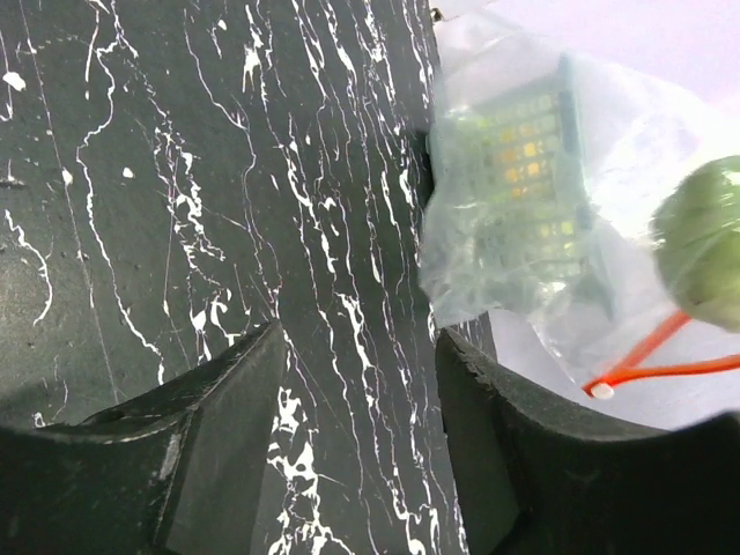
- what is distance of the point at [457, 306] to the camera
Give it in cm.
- 51.2 centimetres
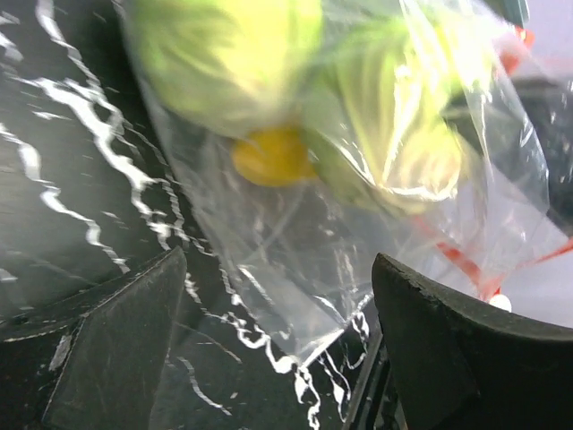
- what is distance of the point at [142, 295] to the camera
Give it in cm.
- 10.8 centimetres
